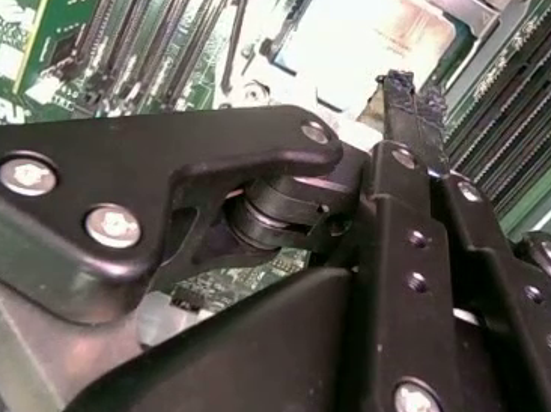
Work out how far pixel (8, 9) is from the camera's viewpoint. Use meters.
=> 0.193 meters
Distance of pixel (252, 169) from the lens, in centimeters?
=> 9.9 centimeters
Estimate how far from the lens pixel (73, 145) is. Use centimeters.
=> 8.3 centimeters
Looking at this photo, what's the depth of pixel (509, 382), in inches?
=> 3.1 inches
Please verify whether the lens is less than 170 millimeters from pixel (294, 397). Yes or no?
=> yes
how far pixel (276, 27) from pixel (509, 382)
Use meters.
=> 0.133 meters
